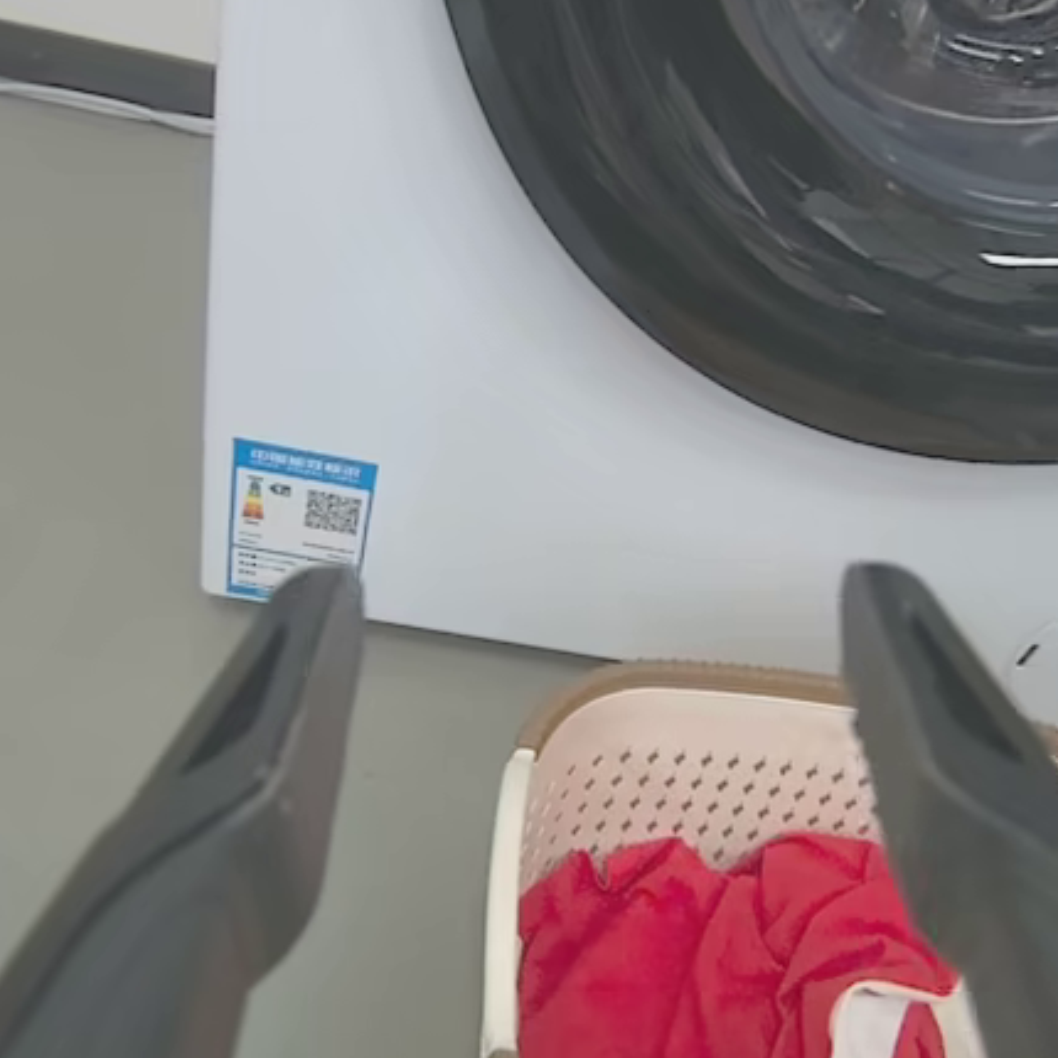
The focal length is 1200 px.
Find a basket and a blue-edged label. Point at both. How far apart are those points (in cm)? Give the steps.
Basket: pixel (692, 751), depth ≈ 50.0 cm
Blue-edged label: pixel (298, 493), depth ≈ 56.2 cm
Offset across the image ≈ 20.9 cm
Depth offset = 56.2 - 50.0 = 6.2 cm
Straight-line distance = √(offset across the image² + depth offset²) = √(20.9² + 6.2²) = 21.8 cm
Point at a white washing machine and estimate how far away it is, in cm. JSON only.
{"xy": [1022, 25], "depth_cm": 45.1}
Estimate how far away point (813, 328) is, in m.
0.469
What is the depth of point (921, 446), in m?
0.504
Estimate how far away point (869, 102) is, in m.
0.447
